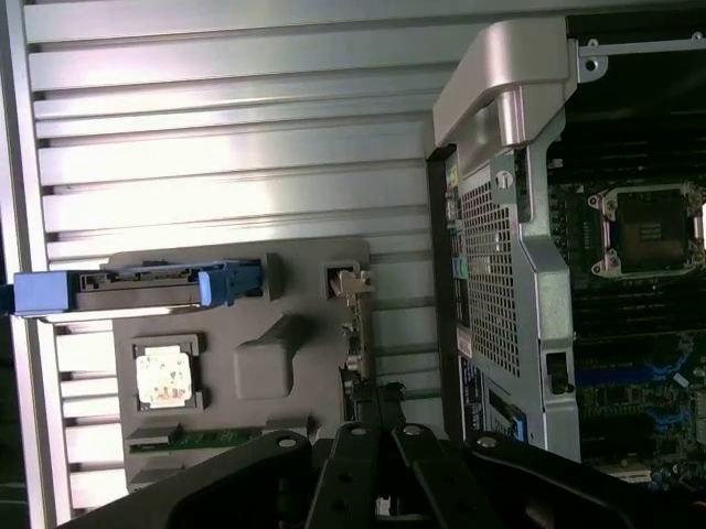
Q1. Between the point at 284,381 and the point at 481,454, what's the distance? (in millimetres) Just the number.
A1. 144

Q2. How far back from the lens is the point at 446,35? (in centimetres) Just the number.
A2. 36.1

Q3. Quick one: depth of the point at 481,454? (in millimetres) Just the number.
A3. 98

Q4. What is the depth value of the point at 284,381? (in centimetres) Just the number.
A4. 22.6

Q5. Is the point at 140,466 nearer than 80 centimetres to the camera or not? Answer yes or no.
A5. Yes.

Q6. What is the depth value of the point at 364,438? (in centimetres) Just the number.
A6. 10.3

